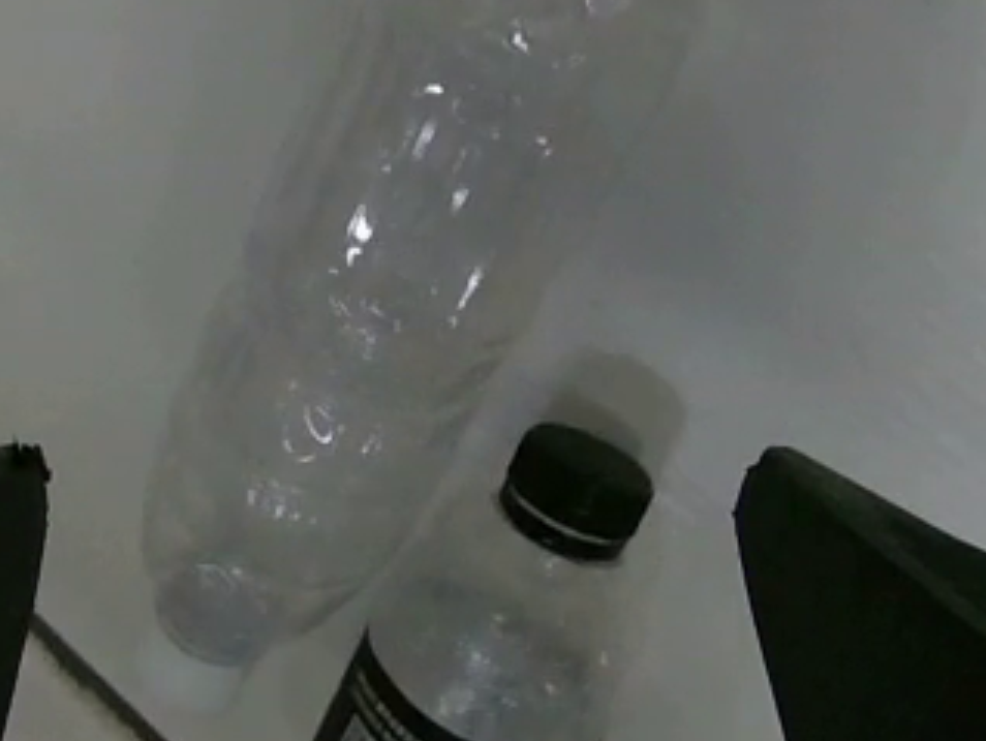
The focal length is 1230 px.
Question: Which would leave less of the scene visible when the robot holds it up to its camera, the bottle at [469, 711] or the black cap at [572, 494]?
Answer: the bottle

Question: If the picture were mirrored top-to-bottom, would the white cap at [187, 683] then sit nearer the bottom edge than the black cap at [572, 494]?
Answer: no

Question: Which would leave less of the scene visible when the robot holds it up to its camera, the black cap at [572, 494] or the bottle at [469, 711]?
Answer: the bottle

Question: Sorting the white cap at [187, 683] and the bottle at [469, 711] by pixel x in descending order, which comes first, the white cap at [187, 683] or the bottle at [469, 711]?
Answer: the bottle

Question: To push the white cap at [187, 683] off the nearer of the photo's left and right edges, which side of it do I poke, right or left?
Answer: right

